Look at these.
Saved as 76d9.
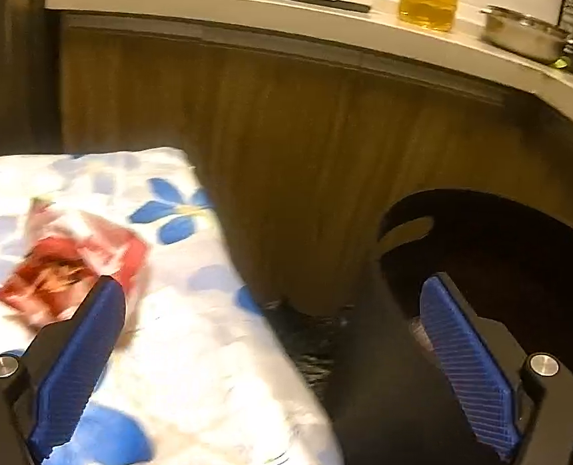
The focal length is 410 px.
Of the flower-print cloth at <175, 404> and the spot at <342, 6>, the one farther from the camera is the spot at <342, 6>.
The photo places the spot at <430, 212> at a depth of 0.309 m.
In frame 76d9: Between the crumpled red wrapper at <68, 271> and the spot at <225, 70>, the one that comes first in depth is the crumpled red wrapper at <68, 271>.
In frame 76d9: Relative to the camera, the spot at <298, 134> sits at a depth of 0.761 m.
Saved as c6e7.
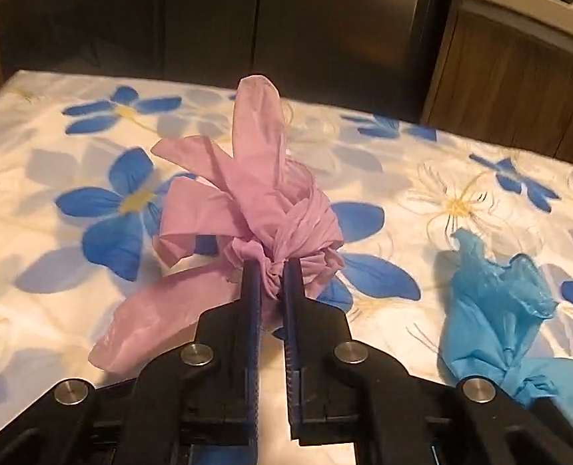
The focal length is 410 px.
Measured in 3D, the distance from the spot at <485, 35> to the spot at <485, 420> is 0.843 m.
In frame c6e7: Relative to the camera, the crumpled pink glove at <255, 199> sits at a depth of 0.135 m.
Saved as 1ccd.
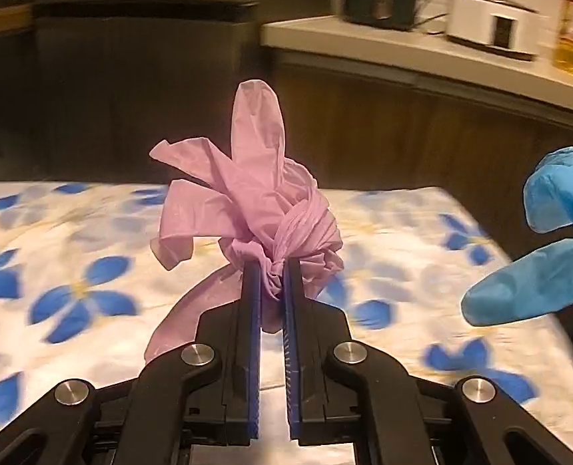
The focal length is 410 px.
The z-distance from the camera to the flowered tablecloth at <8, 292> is 0.298 m.
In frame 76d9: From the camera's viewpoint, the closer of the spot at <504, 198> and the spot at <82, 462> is the spot at <82, 462>.
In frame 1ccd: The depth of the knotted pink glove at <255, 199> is 0.135 m.
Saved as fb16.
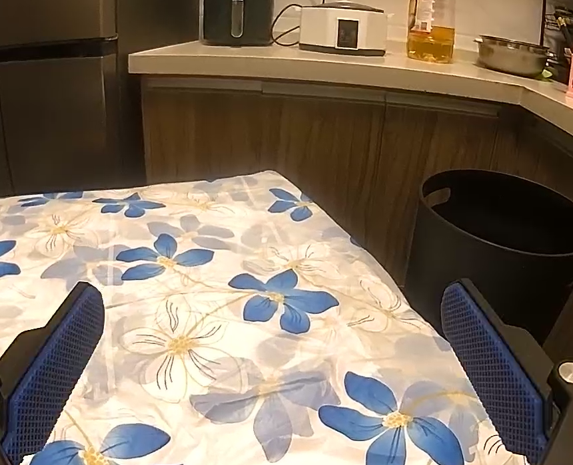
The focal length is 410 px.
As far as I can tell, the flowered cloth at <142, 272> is 0.392 m from the camera.
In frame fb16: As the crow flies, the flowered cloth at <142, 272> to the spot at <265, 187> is 0.282 m.
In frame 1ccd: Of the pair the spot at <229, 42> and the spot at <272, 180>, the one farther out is the spot at <229, 42>.
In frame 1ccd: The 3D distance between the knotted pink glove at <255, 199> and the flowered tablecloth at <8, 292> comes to 0.290 m.
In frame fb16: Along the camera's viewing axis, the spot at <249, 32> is 1.136 m out.
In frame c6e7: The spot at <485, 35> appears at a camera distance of 0.692 m.
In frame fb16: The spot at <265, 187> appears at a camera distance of 0.626 m.
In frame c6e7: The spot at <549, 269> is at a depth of 0.241 m.
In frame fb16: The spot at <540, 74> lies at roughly 1.149 m from the camera.
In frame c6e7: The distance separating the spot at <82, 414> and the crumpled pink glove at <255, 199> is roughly 0.089 m.
